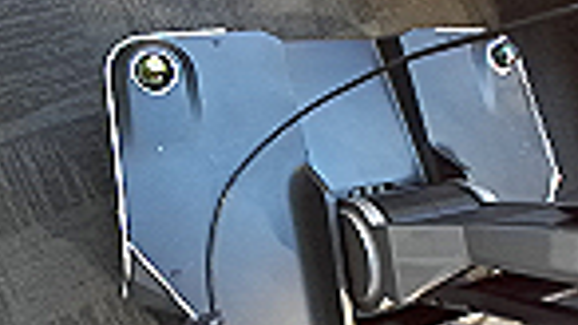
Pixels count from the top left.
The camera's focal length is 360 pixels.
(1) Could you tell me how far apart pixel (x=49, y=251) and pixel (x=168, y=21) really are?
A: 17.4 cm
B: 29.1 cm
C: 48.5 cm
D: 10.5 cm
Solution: C
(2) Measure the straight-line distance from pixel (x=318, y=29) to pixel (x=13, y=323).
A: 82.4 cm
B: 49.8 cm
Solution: A
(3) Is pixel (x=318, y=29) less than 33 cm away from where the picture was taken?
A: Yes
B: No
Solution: B
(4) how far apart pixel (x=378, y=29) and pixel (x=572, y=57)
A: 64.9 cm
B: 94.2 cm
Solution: A
